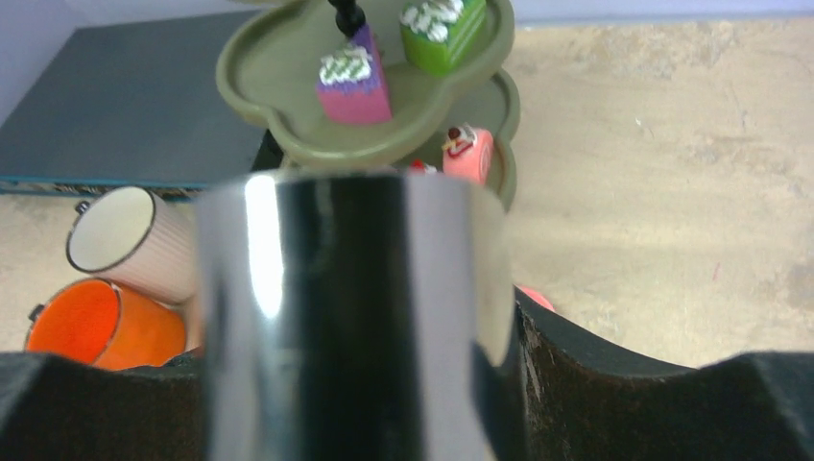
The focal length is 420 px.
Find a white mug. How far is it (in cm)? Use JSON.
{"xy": [128, 245], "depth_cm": 37.6}
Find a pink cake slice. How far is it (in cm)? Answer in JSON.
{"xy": [351, 85], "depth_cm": 27.9}
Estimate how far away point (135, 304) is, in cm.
35.3
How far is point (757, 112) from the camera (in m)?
0.383
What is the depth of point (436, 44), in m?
0.287
